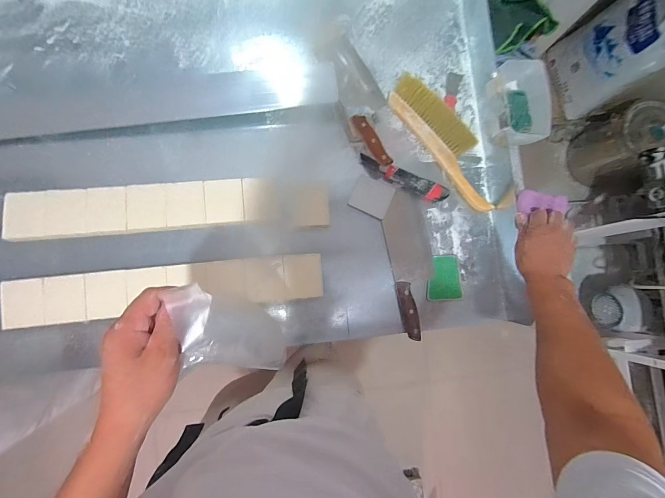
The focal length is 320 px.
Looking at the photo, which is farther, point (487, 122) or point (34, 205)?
point (487, 122)

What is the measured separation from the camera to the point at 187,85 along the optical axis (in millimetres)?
700

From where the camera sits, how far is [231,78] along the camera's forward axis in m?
0.714

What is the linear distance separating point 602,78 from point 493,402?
1.530 meters

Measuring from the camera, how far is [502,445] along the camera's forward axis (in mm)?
1368

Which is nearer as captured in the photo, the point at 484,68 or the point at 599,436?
the point at 599,436

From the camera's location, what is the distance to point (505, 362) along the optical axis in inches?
54.59

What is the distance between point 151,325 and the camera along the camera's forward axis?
325mm

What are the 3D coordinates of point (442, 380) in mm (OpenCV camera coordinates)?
(535, 639, 1545)

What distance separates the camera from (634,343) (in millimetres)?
1246

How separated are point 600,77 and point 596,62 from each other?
2.71 inches

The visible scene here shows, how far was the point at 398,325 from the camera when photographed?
0.691 m

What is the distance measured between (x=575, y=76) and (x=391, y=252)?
5.202 ft

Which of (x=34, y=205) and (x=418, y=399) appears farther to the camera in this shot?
(x=418, y=399)

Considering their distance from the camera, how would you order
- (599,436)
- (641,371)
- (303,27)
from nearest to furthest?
(599,436), (303,27), (641,371)

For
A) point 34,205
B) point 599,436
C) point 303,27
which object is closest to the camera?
point 599,436

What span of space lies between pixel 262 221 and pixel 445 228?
1.324 ft

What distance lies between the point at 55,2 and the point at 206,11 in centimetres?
32.8

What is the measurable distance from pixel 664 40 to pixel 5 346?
2212mm

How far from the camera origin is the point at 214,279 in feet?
2.106

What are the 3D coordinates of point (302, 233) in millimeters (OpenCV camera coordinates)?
(-64, -32, 671)

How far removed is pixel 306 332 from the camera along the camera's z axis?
2.220ft

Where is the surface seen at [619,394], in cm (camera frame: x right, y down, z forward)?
(31.2, 15.8, 34.6)
